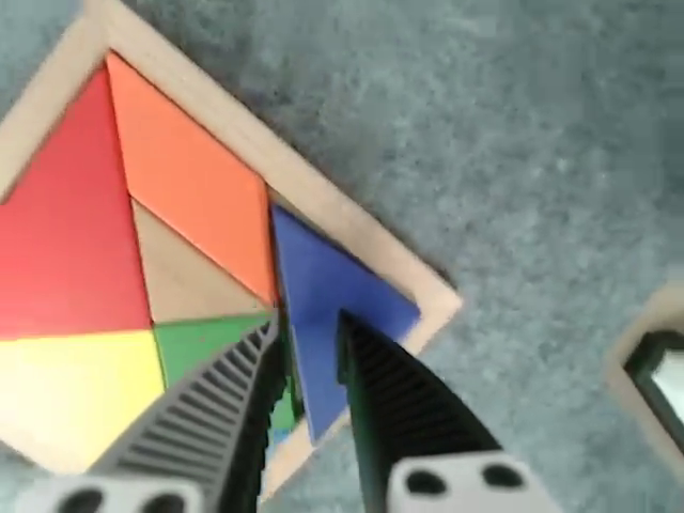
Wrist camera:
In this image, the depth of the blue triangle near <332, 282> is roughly 11.9 centimetres.
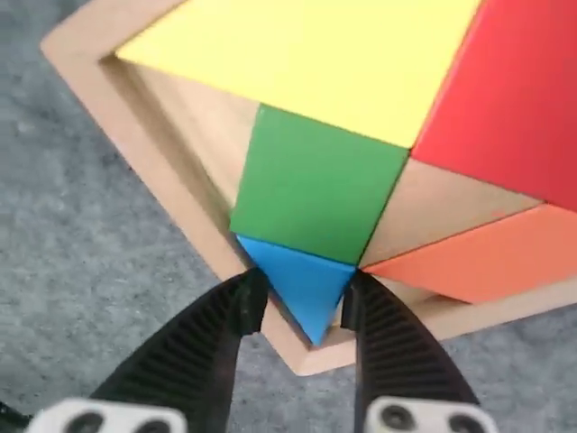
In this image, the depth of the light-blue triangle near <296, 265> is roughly 12.6 centimetres.
